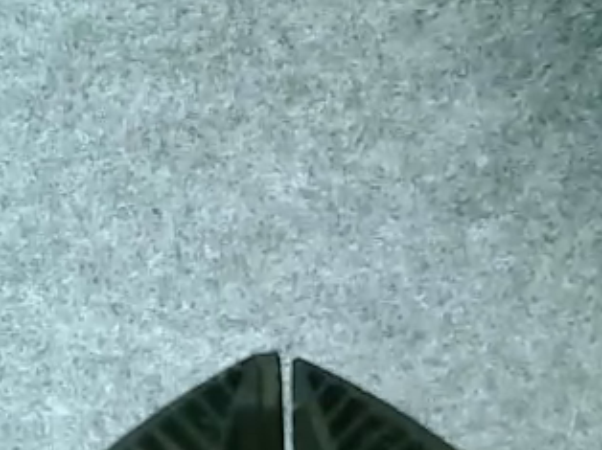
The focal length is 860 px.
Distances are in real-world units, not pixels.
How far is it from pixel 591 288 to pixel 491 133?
4.5cm

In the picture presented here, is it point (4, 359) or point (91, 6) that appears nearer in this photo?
point (91, 6)

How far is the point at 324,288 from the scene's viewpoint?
227 millimetres

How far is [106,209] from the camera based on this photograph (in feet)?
0.790

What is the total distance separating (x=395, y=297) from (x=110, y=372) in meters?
0.087

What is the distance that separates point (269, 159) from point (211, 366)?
60mm

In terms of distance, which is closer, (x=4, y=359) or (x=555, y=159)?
(x=555, y=159)

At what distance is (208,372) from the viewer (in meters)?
0.241

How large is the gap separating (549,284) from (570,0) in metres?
0.067

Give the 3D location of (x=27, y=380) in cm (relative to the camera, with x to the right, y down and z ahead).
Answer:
(-8.0, 4.6, 25.7)

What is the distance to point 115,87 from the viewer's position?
23.4 cm

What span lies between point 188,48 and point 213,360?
0.085 metres

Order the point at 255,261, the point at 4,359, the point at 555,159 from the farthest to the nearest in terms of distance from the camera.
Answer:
the point at 4,359 → the point at 255,261 → the point at 555,159

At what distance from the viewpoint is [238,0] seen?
22.1cm

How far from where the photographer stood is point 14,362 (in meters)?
0.257

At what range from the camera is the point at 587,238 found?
8.11 inches

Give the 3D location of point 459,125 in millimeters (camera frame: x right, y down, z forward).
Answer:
(39, -24, 210)

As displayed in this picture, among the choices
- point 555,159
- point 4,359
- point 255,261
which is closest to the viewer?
point 555,159

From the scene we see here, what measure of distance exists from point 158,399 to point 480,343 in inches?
3.64

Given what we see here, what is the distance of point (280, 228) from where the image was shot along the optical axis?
22.7 cm

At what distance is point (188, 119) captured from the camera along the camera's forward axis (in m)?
0.230

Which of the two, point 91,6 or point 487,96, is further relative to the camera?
point 91,6

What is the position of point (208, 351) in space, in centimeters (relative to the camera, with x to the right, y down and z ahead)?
(-2.6, 3.5, 23.9)
